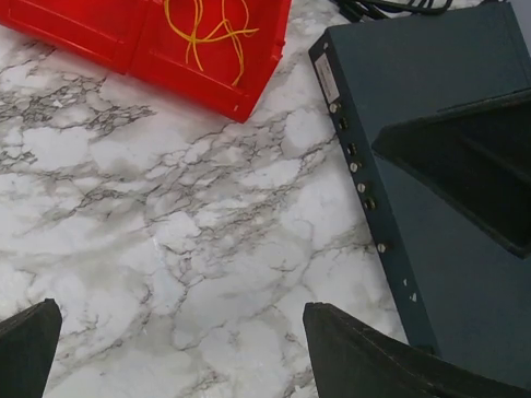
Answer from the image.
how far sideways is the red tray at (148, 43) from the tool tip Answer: left: 0.041 m
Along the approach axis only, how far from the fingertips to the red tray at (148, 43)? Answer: 0.301 m
